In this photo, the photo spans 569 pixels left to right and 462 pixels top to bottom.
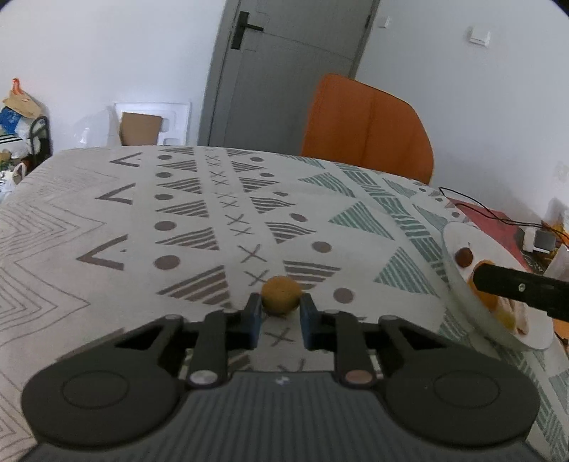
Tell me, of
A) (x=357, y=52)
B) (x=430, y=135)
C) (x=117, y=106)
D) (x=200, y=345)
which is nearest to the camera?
(x=200, y=345)

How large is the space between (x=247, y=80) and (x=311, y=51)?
0.428 meters

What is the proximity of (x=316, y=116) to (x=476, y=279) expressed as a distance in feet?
1.731

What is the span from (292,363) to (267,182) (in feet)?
0.708

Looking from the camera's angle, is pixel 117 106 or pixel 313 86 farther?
pixel 313 86

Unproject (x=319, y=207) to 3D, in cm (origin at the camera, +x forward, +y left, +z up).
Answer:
(29.4, -4.2, 3.4)

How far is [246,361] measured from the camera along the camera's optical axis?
13.9 centimetres

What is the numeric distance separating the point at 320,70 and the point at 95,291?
65.60 inches

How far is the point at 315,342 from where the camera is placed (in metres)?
0.097

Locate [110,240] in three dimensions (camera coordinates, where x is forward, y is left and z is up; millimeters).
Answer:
(176, 135, -2)

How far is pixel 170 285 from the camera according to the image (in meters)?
0.160

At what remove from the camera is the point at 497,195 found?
70.6cm

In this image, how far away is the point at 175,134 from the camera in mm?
1370

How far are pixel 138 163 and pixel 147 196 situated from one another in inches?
3.15

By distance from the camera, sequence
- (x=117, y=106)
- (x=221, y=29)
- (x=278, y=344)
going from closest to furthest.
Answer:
1. (x=278, y=344)
2. (x=221, y=29)
3. (x=117, y=106)

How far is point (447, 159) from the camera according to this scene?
0.916 meters

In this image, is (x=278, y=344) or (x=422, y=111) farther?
(x=422, y=111)

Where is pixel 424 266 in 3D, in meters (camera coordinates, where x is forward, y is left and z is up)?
(0.257, -0.155, -0.032)

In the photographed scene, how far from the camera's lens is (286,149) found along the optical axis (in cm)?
166.9

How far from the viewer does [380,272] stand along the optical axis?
0.746 ft

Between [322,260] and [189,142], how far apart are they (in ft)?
4.885

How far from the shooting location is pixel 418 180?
0.739m

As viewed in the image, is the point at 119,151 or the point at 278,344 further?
the point at 119,151
